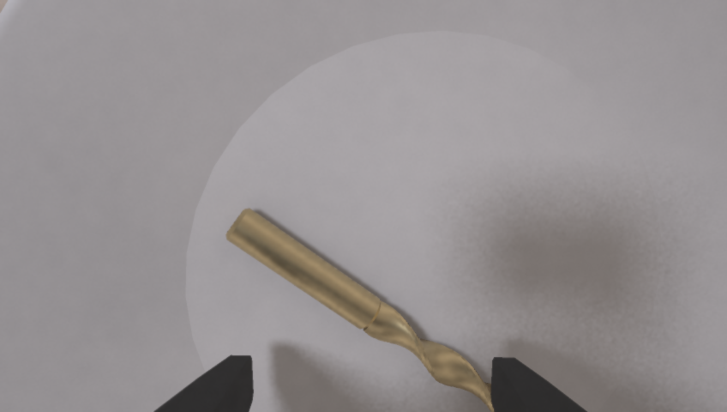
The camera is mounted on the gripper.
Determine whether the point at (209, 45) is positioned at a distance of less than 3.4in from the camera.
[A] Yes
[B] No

[B] No

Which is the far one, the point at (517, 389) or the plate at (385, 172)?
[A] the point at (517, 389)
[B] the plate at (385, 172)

[B] the plate at (385, 172)

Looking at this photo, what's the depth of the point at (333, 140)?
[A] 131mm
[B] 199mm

[A] 131mm

